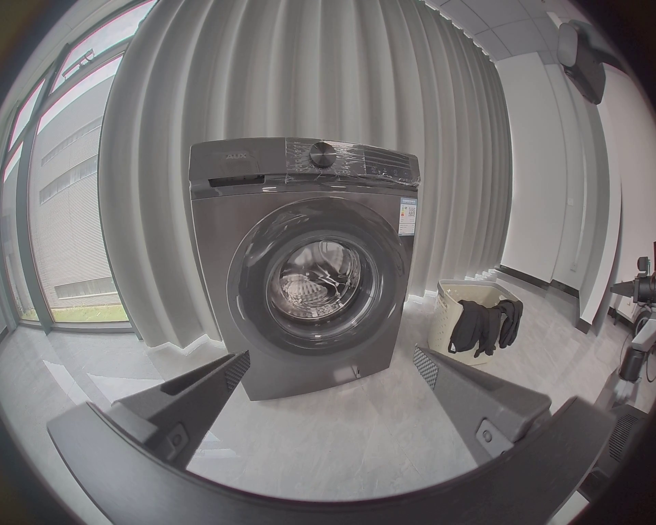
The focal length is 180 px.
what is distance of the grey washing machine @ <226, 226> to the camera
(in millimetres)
352 millimetres
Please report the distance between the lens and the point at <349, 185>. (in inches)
15.7 inches
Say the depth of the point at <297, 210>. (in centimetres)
35.3 centimetres
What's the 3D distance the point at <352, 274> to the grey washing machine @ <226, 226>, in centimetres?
36.9 centimetres
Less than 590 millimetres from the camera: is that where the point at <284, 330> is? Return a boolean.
True
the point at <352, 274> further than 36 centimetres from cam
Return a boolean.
True
